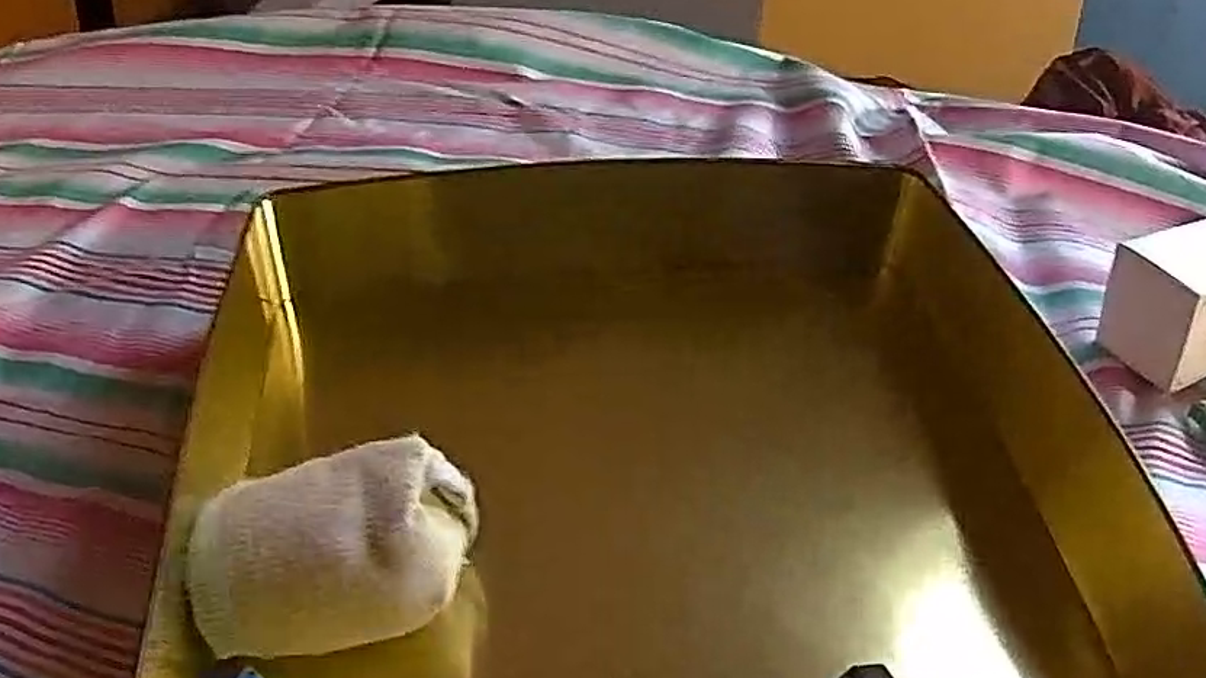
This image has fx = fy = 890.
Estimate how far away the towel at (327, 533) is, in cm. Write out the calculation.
Real size: about 5.0 cm
Edges: (311, 460), (353, 647)
Size in pixels = sqrt((353 - 311)^2 + (647 - 460)^2) = 192 px
Depth = focal length * real size / size in pixels = 890 * 5.0 / 192 = 23.2 cm
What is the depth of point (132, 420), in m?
0.307
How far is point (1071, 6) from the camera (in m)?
0.817
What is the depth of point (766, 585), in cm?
26.2
